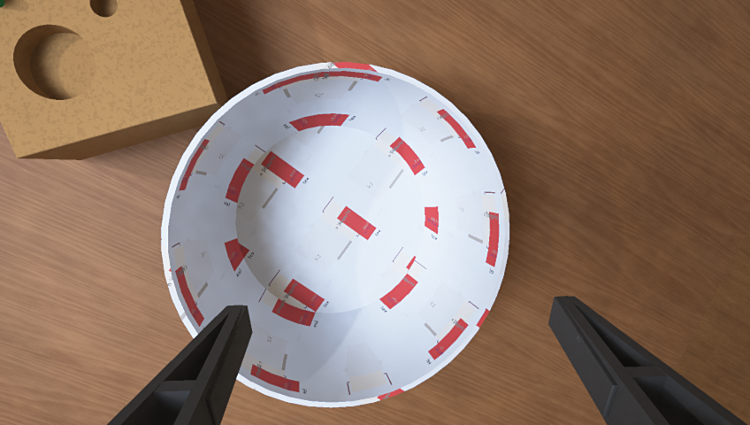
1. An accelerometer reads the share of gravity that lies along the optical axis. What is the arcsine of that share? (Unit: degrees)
77 deg
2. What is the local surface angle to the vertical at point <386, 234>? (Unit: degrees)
90 deg
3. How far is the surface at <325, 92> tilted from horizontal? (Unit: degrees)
77 deg
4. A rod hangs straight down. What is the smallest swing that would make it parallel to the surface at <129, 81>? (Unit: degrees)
90 deg
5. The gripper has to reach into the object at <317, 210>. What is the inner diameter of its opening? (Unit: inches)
9 inches
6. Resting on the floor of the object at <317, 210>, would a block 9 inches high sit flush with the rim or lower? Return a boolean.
false
